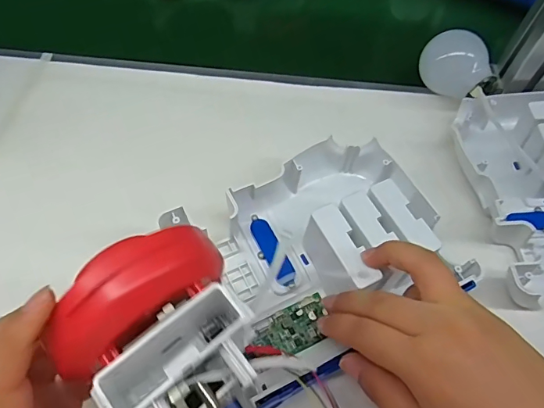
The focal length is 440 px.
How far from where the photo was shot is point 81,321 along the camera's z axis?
0.173m

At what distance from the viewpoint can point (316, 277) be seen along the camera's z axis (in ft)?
1.055

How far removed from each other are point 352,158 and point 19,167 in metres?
0.290

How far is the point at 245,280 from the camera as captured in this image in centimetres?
31.2

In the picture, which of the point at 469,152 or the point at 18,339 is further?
the point at 469,152

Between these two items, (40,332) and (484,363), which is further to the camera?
(484,363)

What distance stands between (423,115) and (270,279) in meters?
0.222

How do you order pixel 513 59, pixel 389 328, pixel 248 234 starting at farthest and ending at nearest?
pixel 513 59, pixel 248 234, pixel 389 328

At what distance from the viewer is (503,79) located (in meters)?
0.401

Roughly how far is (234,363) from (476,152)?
0.335 meters

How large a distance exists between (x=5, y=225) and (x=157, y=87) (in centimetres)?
18.5

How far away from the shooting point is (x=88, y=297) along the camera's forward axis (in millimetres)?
178

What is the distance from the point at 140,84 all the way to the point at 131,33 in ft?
0.476

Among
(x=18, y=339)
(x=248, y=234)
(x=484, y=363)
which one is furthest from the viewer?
(x=248, y=234)

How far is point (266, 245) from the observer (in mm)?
323

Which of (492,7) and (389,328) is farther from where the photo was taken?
(492,7)

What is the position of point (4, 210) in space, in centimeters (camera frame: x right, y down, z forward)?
(-22.9, 0.5, 37.3)

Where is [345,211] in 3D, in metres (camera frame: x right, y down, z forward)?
(0.049, 0.004, 0.293)

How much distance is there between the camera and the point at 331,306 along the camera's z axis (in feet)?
0.899

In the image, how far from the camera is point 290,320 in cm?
30.7

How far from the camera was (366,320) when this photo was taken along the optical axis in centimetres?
24.6

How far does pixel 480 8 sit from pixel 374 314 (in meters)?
0.483

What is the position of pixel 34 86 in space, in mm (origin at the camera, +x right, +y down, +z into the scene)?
(-231, -115, 416)
